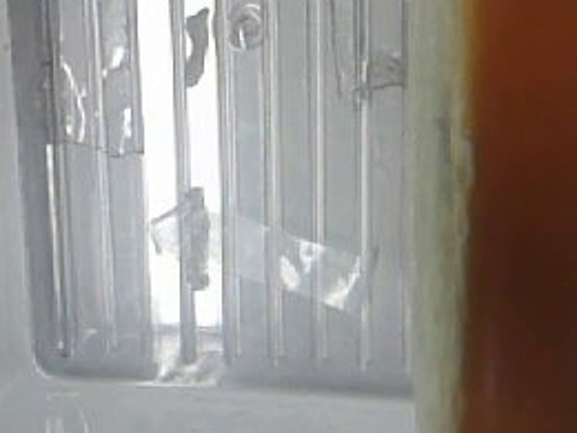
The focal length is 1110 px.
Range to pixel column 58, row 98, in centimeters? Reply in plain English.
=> The z-distance from the camera to pixel column 58, row 98 is 27.1 cm.
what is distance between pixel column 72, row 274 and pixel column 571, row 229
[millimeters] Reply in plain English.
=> In the real scene, pixel column 72, row 274 and pixel column 571, row 229 are separated by 188 mm, point to point.
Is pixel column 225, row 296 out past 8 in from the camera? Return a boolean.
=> True
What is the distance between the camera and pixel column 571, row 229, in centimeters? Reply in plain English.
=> The range from the camera to pixel column 571, row 229 is 11.7 cm.
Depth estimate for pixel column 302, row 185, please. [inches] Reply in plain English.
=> From the viewpoint of this photo, pixel column 302, row 185 is 10.4 in away.
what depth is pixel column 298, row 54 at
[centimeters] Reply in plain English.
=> The estimated depth of pixel column 298, row 54 from the camera is 25.6 cm.
